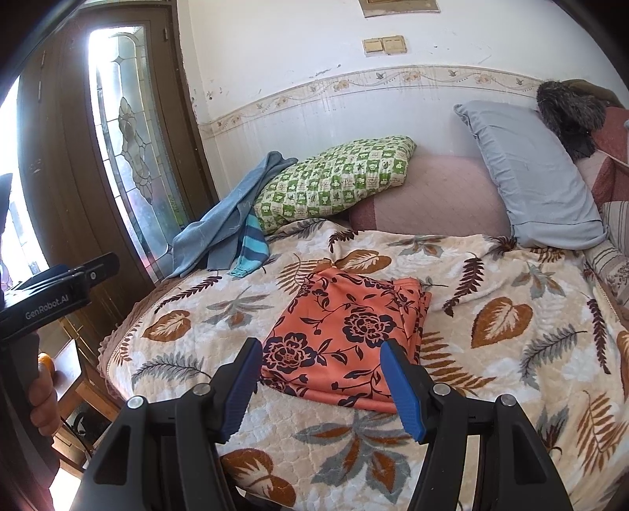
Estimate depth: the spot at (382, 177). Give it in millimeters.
639 millimeters.

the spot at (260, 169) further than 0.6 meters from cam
Yes.

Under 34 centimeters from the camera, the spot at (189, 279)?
No.

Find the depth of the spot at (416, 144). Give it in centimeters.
82.1 centimeters.

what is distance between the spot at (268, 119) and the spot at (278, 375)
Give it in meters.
1.164 meters.

